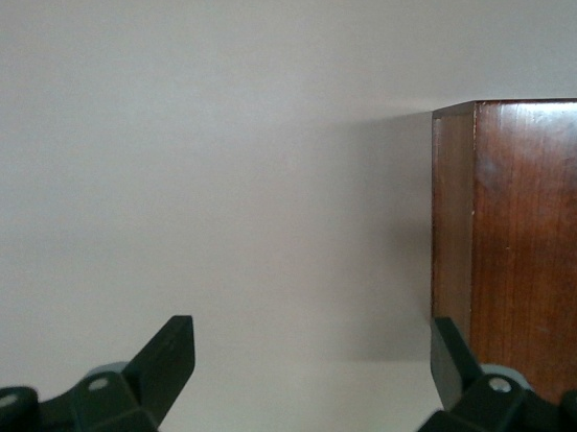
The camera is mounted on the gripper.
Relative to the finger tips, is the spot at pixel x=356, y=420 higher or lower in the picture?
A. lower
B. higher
A
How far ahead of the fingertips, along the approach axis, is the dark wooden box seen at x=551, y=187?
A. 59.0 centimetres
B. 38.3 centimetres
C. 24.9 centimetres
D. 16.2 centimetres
C
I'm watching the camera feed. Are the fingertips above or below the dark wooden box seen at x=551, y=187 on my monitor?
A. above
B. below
B
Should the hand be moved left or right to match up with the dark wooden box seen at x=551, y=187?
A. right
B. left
A
